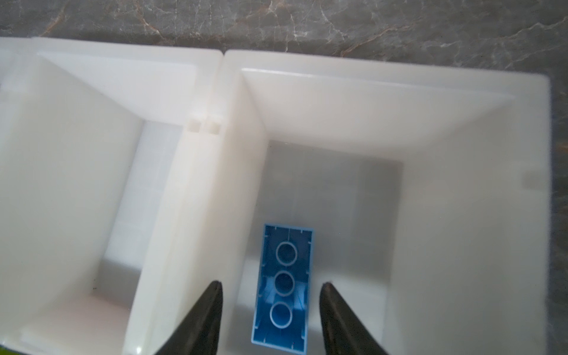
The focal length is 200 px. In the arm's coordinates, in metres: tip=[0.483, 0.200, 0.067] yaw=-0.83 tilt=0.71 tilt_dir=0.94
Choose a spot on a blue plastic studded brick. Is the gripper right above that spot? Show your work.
Blue plastic studded brick: at (282, 291)
Going straight down, the gripper lands at: (277, 278)
Offset right in the picture: about 0.003 m
Offset up in the picture: about -0.007 m
Picture right, in the arm's axes = (cos(yaw), sin(yaw)) = (cos(-0.83), sin(-0.83)) = (0.675, -0.738)
Picture up, in the arm's axes = (-sin(yaw), cos(yaw)) = (0.738, 0.675)
Move = offset right * picture right + offset up * picture up = 0.003 * (0.675, -0.738) + (-0.007) * (0.738, 0.675) = (-0.003, -0.007) m
New position = tip + move = (0.483, 0.200) + (-0.003, -0.007) = (0.480, 0.193) m
Length of the move = sqrt((-0.003)^2 + (-0.007)^2) = 0.008 m
Lined up (within 0.02 m)? 0.008 < 0.02, so yes
